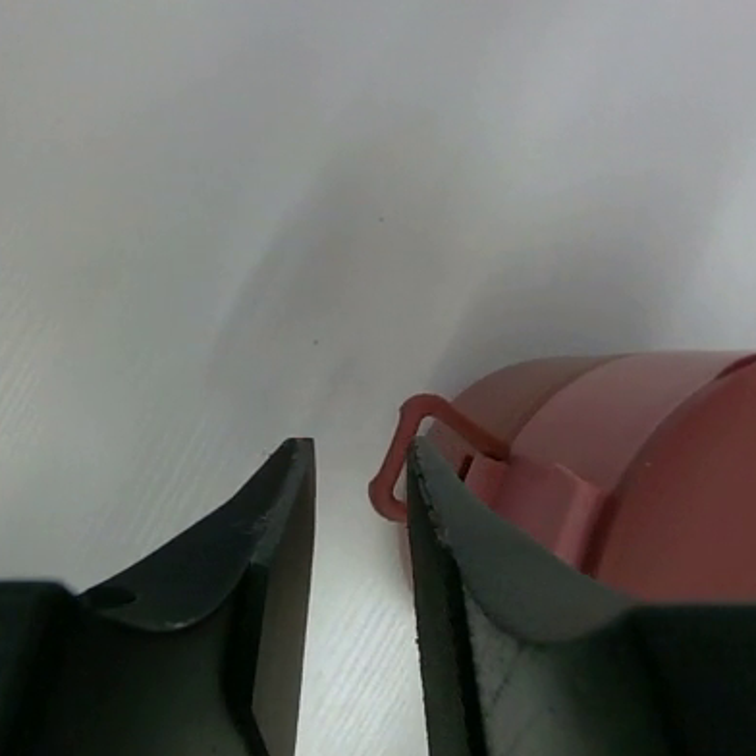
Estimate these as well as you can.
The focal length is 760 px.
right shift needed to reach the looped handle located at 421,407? yes
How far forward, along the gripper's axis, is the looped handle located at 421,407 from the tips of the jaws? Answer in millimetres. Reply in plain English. The along-axis distance from the fingertips to the looped handle located at 421,407 works out to 51 millimetres.
